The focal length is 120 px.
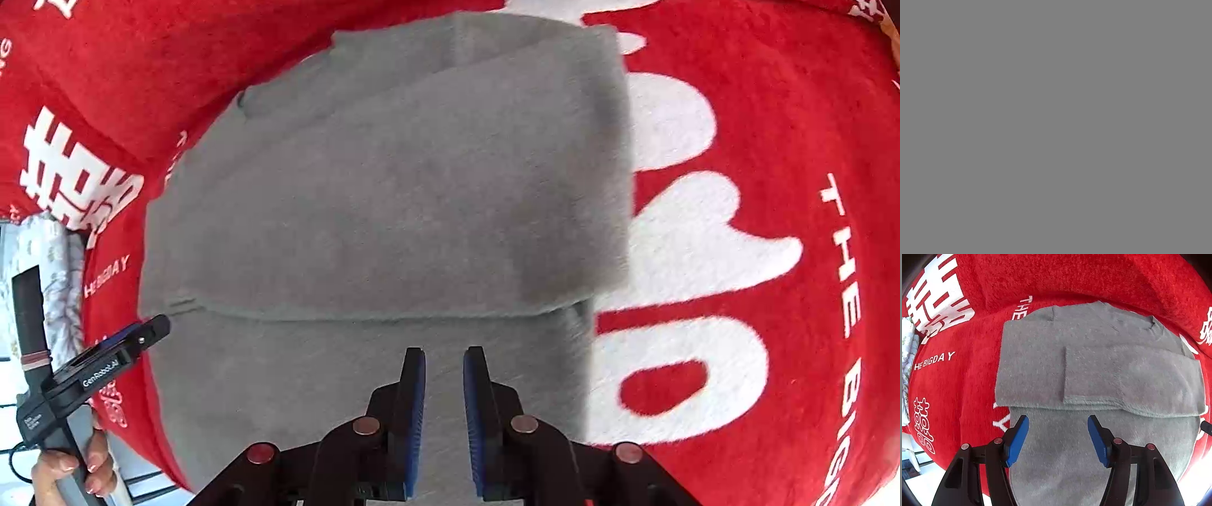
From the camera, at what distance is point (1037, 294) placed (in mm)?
206

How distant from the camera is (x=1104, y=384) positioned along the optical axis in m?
0.151

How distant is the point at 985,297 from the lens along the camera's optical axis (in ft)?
0.668

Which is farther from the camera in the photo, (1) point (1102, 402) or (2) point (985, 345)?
(2) point (985, 345)

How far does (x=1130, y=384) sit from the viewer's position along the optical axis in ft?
0.487

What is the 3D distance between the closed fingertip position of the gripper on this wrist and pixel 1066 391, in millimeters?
35

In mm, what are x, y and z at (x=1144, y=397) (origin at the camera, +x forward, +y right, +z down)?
(145, 133, 19)

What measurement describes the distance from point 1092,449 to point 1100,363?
0.117m

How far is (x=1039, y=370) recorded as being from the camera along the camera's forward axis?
0.160 meters

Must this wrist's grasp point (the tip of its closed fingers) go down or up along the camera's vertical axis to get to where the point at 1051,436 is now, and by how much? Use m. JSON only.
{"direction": "down", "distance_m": 0.028}

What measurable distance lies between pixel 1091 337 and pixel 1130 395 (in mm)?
108

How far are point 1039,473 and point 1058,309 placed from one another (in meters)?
0.268

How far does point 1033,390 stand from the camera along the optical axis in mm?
152

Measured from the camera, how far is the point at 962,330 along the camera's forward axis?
0.230 metres

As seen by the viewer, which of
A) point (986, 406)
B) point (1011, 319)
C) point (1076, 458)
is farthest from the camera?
point (1011, 319)

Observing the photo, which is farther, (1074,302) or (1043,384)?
(1074,302)

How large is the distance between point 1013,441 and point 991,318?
288mm

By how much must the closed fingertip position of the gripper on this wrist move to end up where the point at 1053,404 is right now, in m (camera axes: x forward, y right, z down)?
(0.015, -0.005, -0.012)

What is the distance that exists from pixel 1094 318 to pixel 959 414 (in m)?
0.336

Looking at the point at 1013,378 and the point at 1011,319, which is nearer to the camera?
the point at 1013,378

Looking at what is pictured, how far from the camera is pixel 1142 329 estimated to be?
7.17 inches

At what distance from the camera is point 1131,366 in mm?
155

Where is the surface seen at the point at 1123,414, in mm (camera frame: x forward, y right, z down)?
(142, 91, 39)

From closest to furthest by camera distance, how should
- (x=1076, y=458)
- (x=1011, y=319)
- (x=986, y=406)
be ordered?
(x=1076, y=458) → (x=986, y=406) → (x=1011, y=319)

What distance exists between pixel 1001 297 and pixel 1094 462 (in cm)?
37.0

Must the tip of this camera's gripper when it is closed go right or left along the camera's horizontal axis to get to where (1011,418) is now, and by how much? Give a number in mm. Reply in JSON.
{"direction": "left", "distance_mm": 59}

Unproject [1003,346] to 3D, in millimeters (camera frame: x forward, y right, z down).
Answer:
(173, -88, -64)
